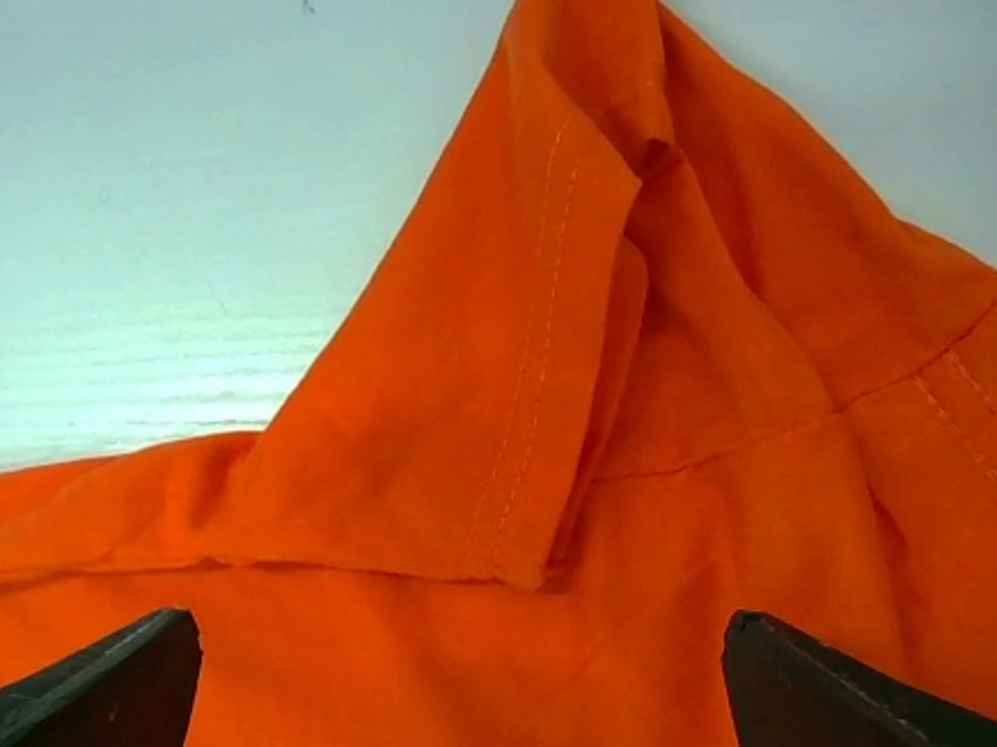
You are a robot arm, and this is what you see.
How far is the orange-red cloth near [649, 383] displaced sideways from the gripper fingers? 4.3 centimetres right
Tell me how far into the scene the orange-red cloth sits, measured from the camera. 20.2 centimetres
